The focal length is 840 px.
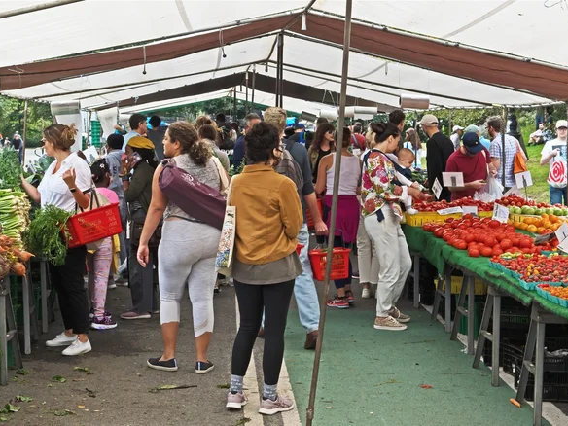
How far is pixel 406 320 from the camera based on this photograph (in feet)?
29.4

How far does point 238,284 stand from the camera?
5804mm

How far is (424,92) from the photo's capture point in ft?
52.7

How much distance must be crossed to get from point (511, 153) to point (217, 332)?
830 cm

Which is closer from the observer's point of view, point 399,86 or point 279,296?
point 279,296

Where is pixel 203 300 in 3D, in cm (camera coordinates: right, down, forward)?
(-65, 70, 672)

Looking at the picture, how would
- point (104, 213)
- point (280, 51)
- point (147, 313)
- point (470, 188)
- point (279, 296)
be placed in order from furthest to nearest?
point (280, 51) → point (470, 188) → point (147, 313) → point (104, 213) → point (279, 296)

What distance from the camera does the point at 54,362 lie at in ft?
24.1

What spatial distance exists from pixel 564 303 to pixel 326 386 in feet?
6.73

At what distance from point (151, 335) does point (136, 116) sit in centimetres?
340

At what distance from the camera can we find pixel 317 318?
7.85 metres

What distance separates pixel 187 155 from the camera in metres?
6.72

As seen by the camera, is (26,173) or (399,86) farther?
(399,86)

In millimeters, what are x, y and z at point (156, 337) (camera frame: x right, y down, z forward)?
(-1275, 1247, 8287)

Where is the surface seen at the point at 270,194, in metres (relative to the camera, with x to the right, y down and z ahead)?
(-0.09, -0.13, 5.64)

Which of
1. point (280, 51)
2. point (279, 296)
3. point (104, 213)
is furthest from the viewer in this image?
point (280, 51)

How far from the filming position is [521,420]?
5.85m

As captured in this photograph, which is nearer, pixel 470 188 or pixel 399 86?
pixel 470 188

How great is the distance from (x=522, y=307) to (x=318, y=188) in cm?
305

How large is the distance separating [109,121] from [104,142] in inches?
23.8

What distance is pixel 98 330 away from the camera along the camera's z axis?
855 cm

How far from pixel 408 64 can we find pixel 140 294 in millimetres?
5799

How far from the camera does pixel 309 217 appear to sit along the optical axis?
8763 mm
